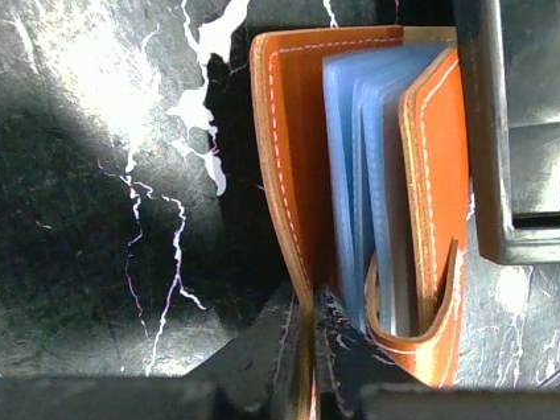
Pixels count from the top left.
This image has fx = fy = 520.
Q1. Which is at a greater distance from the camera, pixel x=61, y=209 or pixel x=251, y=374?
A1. Pixel x=61, y=209.

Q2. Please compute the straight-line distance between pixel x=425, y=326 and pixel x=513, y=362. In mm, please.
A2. About 176 mm.

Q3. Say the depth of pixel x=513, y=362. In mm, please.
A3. About 248 mm.

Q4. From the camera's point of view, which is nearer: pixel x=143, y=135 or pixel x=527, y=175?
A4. Pixel x=143, y=135.

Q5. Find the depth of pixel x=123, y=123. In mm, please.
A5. About 111 mm.

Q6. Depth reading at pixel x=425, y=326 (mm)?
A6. About 104 mm.

